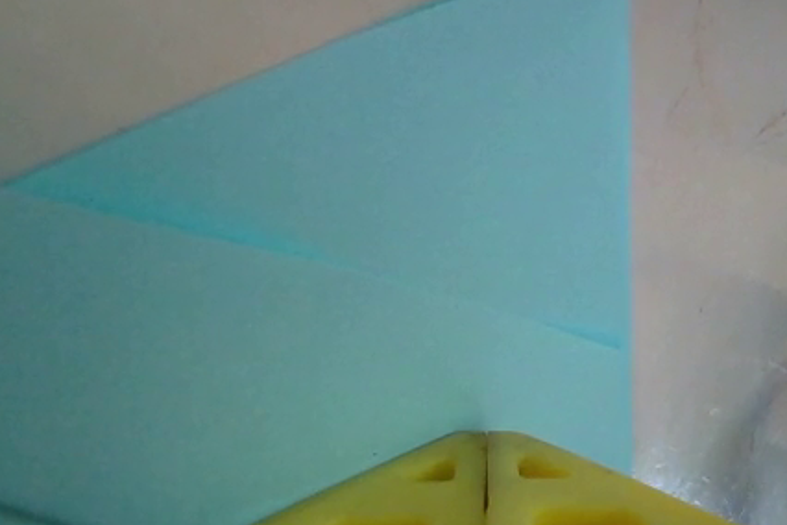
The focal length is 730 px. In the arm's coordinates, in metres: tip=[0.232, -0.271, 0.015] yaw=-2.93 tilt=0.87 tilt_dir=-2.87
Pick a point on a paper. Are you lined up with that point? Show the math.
Paper: pixel (346, 239)
Spot straight below the gripper: (468, 460)
Error right in the image ~ -0.017 m
Error up in the image ~ 0.039 m
Image right, in the arm's axes = (cos(yaw), sin(yaw)) = (cos(-2.93), sin(-2.93)) = (-0.978, -0.210)
Image up, in the arm's axes = (-sin(yaw), cos(yaw)) = (0.210, -0.978)
Move = error right * image right + error up * image up = -0.017 * (-0.978, -0.210) + 0.039 * (0.210, -0.978) = (0.025, -0.035) m
Goal = tip + move = (0.232, -0.271) + (0.025, -0.035) = (0.257, -0.306) m
Distance to move = sqrt(0.025**2 + (-0.035)**2) = 0.043 m
Lined up (within 0.02 m)? 0.043 >= 0.02, so no
